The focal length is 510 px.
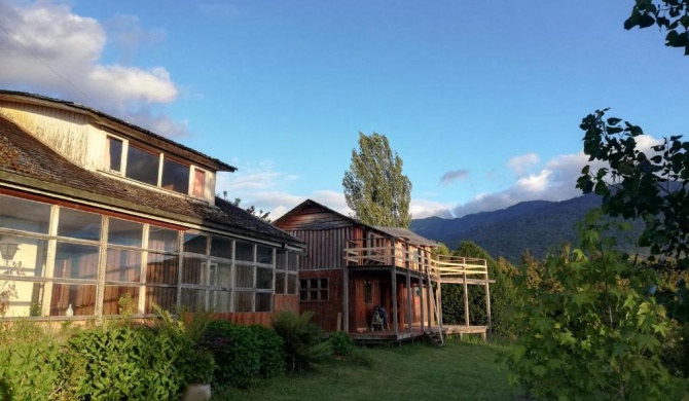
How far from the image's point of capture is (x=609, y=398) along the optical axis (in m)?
4.80

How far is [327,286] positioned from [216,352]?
15538 millimetres

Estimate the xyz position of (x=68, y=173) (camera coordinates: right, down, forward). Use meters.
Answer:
(-6.45, -0.64, 12.02)

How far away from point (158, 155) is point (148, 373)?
8127mm

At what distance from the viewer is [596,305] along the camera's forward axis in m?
4.50

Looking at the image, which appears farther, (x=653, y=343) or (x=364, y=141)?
(x=364, y=141)

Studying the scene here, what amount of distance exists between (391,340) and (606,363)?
1894cm

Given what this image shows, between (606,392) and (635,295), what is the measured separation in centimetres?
125

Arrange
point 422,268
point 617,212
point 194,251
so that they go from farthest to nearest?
point 422,268, point 194,251, point 617,212

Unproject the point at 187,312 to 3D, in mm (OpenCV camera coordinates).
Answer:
(-4000, 2846, 13125)

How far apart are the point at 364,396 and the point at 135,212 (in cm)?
710

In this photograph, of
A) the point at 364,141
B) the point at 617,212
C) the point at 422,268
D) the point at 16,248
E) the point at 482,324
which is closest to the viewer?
the point at 617,212

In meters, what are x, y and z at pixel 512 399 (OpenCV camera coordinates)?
(3.80, 4.49, 11.62)

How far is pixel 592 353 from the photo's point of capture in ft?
14.1

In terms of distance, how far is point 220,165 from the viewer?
17.9 metres

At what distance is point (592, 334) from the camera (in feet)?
14.1

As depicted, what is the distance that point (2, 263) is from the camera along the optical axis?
1107 cm

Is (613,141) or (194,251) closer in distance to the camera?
(613,141)

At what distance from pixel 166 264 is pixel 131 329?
15.3 feet

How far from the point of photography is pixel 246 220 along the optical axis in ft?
59.7

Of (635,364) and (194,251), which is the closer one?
(635,364)

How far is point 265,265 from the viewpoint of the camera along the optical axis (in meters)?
18.0

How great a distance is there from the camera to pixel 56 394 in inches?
317
